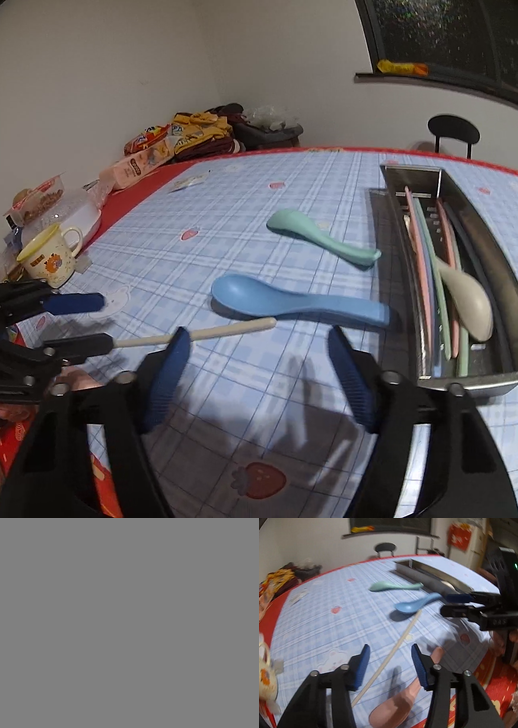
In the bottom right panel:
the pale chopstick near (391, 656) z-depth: 6 inches
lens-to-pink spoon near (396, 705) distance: 4 inches
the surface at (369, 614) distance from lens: 9 inches
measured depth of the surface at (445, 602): 10 inches
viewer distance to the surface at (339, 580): 14 inches
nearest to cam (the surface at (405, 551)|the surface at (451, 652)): the surface at (451, 652)
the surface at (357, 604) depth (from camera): 10 inches
